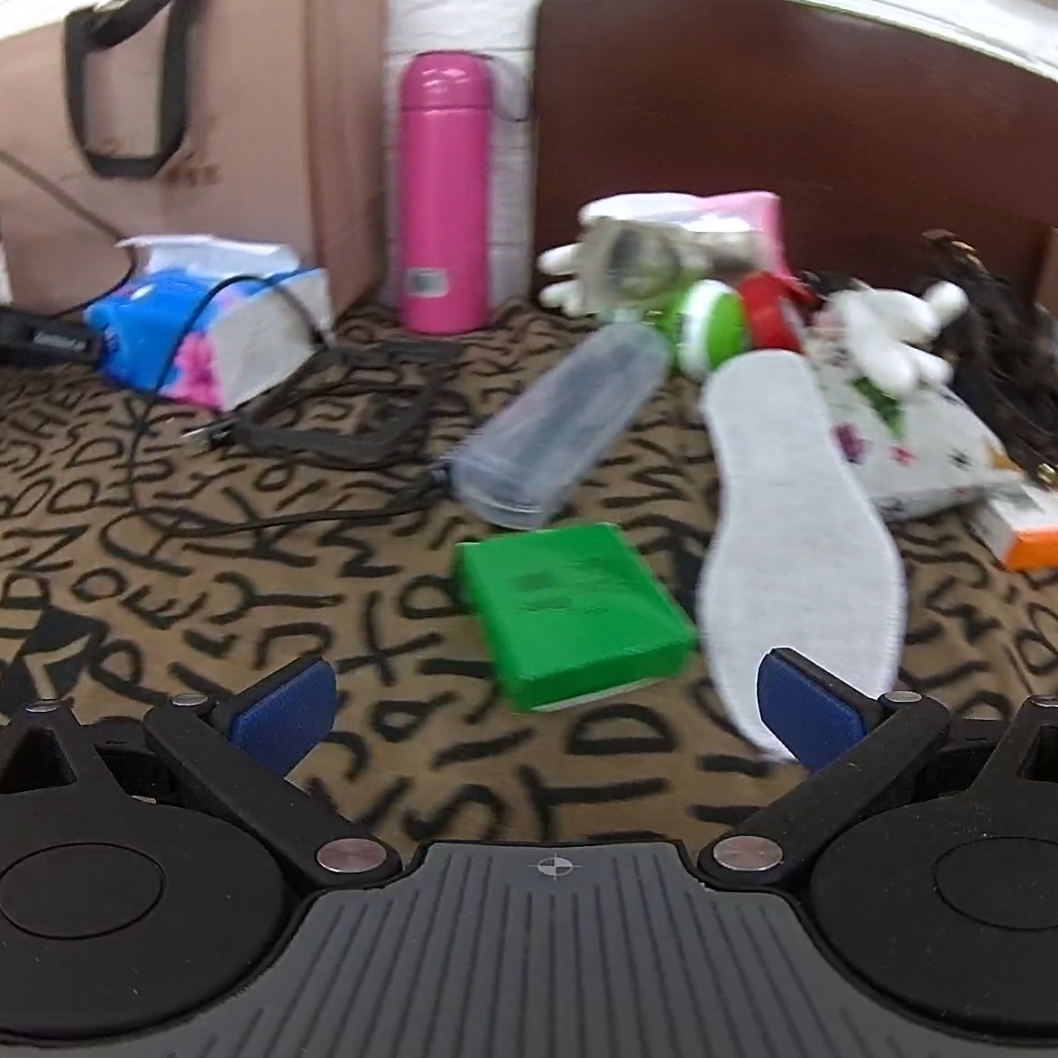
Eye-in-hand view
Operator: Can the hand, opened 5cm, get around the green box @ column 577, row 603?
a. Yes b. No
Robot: b
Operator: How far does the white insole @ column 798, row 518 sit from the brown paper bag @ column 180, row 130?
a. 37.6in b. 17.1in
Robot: b
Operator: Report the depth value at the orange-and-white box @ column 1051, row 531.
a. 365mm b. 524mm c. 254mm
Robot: c
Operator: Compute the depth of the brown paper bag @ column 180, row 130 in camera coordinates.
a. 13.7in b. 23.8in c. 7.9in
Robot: a
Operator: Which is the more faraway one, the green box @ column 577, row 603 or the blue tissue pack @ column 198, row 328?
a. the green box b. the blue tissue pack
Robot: b
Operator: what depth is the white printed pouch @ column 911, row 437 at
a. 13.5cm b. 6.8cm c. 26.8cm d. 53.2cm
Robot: c
